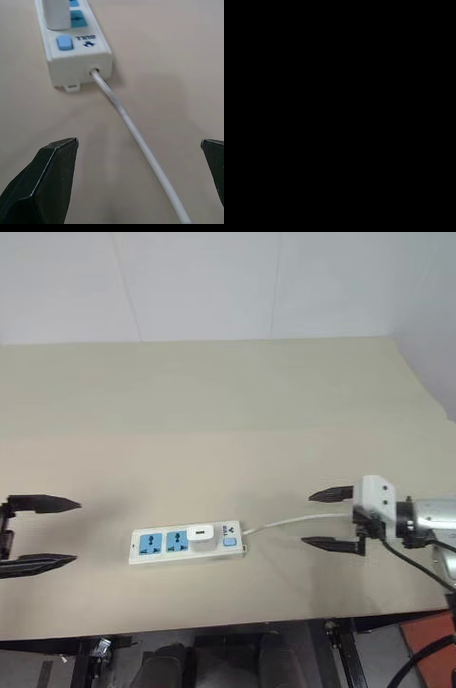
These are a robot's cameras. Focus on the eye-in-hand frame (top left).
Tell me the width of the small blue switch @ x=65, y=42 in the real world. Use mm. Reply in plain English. From the image, the width of the small blue switch @ x=65, y=42 is estimated at 13 millimetres.
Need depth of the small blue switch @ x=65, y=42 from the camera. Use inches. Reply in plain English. The camera is separated from the small blue switch @ x=65, y=42 by 7.0 inches.
